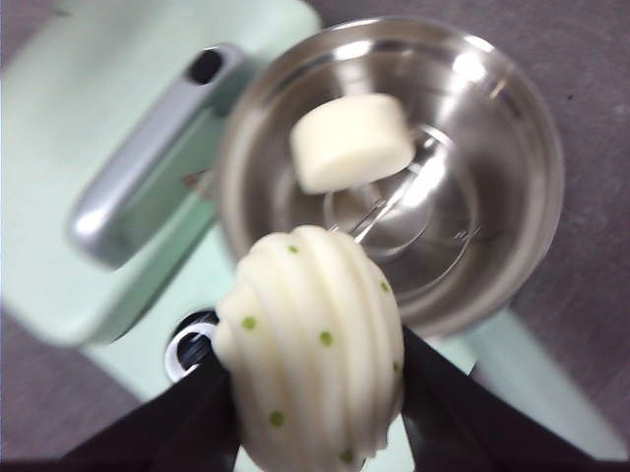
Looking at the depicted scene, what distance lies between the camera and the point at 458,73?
8.36 inches

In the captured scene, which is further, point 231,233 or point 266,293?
point 231,233

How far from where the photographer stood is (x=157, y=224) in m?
0.255

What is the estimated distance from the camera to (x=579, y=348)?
304mm

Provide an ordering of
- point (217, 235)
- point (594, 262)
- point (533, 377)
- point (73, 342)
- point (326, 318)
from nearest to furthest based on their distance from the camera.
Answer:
point (326, 318)
point (533, 377)
point (73, 342)
point (217, 235)
point (594, 262)

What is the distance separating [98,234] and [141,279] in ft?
0.138

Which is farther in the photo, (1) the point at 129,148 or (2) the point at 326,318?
(1) the point at 129,148

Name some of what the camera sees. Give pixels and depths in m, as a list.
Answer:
- smooth bun (351,141): 0.219 m
- swirled bun (313,344): 0.090 m

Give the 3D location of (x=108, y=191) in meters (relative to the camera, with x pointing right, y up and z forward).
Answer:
(-0.108, 0.022, 0.224)

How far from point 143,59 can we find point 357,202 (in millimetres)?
170

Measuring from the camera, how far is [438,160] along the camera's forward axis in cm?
24.9

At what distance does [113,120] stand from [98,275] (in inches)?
3.86

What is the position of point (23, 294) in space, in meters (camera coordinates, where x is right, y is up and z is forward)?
(-0.171, -0.034, 0.255)

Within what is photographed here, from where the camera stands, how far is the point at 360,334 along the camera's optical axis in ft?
0.306

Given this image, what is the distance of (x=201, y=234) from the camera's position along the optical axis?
0.935 feet

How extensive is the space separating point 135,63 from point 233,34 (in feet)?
0.217

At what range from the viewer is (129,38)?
0.294 meters

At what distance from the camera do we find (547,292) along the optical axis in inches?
12.38
